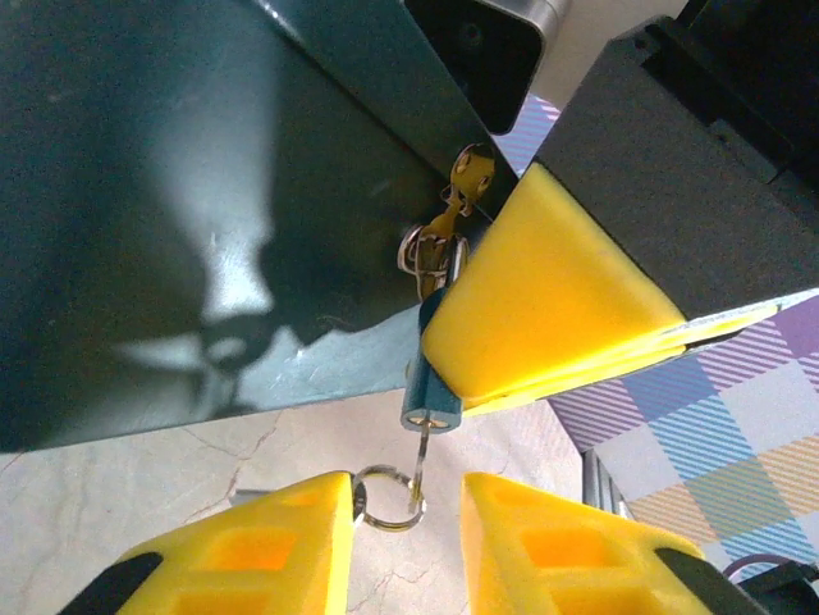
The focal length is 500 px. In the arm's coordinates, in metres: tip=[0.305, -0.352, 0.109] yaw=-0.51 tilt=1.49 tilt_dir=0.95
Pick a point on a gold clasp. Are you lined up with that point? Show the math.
Gold clasp: at (469, 171)
Going straight down, the gripper lands at: (406, 499)
Error right in the image ≈ -0.029 m, after correcting for the viewing angle (in raw pixels, the point is right of the landing spot)
Error up in the image ≈ 0.042 m
Image right, in the arm's axes = (cos(yaw), sin(yaw)) = (cos(-0.51), sin(-0.51)) = (0.873, -0.488)
Image up, in the arm's axes = (-sin(yaw), cos(yaw)) = (0.488, 0.873)
Move = error right × image right + error up × image up = -0.029 × (0.873, -0.488) + 0.042 × (0.488, 0.873) = (-0.005, 0.051) m
Target = tip + move = (0.305, -0.352) + (-0.005, 0.051) = (0.300, -0.301) m
Distance to move = √((-0.005)² + 0.051²) = 0.051 m
Lined up (within 0.02 m)? 0.051 ≥ 0.02, so no
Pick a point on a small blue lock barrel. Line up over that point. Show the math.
Small blue lock barrel: at (431, 395)
Going straight down, the gripper lands at: (406, 499)
Error right in the image ≈ -0.012 m, after correcting for the viewing angle (in raw pixels, the point is right of the landing spot)
Error up in the image ≈ 0.008 m
Image right, in the arm's axes = (cos(yaw), sin(yaw)) = (cos(-0.51), sin(-0.51)) = (0.873, -0.488)
Image up, in the arm's axes = (-sin(yaw), cos(yaw)) = (0.488, 0.873)
Move = error right × image right + error up × image up = -0.012 × (0.873, -0.488) + 0.008 × (0.488, 0.873) = (-0.007, 0.013) m
Target = tip + move = (0.305, -0.352) + (-0.007, 0.013) = (0.298, -0.339) m
Distance to move = √((-0.007)² + 0.013²) = 0.015 m
Lined up before moving (within 0.02 m)? 0.015 < 0.02, so yes
